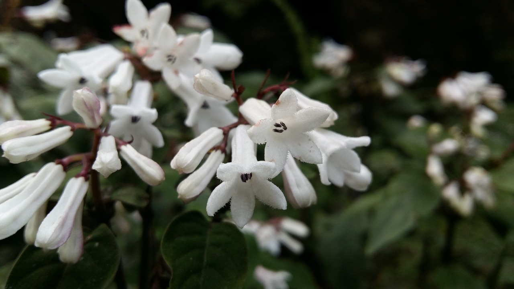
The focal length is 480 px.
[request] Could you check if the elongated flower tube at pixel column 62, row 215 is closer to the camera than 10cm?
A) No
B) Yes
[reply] B
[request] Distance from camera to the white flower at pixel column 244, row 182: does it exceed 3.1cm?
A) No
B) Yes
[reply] B
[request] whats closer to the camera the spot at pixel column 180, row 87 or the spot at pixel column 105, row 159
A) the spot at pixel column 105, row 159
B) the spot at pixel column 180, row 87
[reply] A
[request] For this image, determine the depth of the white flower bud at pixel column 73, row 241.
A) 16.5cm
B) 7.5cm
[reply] B
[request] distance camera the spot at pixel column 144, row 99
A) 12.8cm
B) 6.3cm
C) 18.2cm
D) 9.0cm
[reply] D
